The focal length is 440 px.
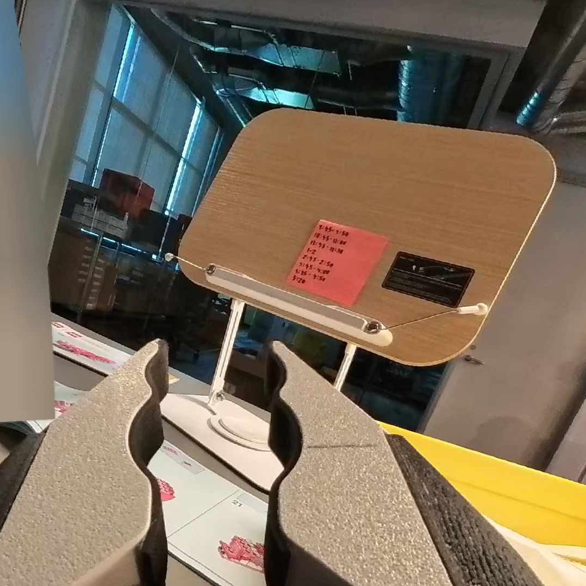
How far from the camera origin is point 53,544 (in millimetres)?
58

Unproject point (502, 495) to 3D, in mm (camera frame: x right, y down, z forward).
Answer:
(153, 157, 335)

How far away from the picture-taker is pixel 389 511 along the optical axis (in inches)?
2.90

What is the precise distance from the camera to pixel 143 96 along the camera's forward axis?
5.044 m

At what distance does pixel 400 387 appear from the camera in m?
4.378

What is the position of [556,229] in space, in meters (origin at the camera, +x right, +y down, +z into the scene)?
(1.951, -0.380, 3.965)

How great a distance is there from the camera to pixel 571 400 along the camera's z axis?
3.755m

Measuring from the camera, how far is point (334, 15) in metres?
3.034

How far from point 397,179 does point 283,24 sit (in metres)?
3.066

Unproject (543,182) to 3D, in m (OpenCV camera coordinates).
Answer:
(0.212, -0.084, 0.461)

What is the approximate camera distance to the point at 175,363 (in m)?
3.855

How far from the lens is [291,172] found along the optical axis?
54.7 cm

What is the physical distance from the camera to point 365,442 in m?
0.091

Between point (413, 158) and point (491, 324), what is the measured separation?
12.403ft
